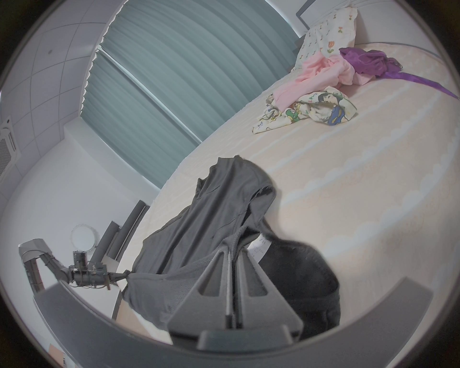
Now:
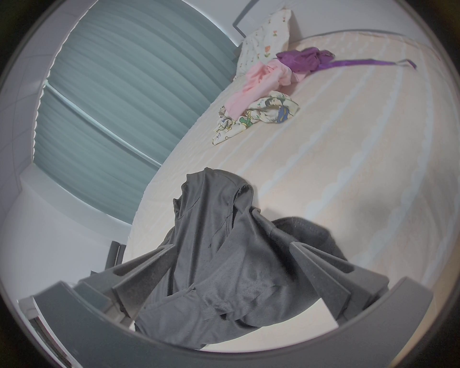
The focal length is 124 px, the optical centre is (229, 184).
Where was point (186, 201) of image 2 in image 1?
[209, 184]
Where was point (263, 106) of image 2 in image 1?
[315, 100]
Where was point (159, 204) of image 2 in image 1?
[187, 179]
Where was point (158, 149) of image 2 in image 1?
[202, 126]
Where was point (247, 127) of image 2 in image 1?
[293, 122]
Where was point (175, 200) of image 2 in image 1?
[199, 180]
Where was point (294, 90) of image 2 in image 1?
[355, 93]
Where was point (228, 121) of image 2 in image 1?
[274, 112]
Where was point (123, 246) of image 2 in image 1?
[148, 207]
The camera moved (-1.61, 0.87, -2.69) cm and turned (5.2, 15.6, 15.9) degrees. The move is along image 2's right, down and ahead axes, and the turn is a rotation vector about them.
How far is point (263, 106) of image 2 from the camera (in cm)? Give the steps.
In image 1: (315, 100)
Lens distortion: too large to triangulate
Depth by eye ≈ 24.1 cm
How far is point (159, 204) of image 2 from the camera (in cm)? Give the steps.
In image 1: (187, 179)
Lens distortion: too large to triangulate
Depth by eye ≈ 56.3 cm
